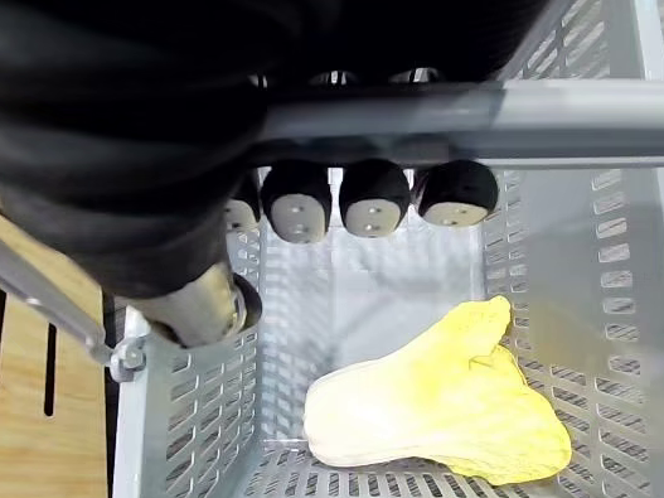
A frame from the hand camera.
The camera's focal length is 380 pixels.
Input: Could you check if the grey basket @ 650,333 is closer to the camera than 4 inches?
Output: No.
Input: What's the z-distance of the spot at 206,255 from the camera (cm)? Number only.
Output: 7.2
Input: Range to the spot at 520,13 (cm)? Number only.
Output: 6.3
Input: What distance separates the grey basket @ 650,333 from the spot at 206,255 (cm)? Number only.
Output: 21.5
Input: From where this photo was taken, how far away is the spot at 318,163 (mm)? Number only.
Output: 83
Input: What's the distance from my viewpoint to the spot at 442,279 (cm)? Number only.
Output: 37.4
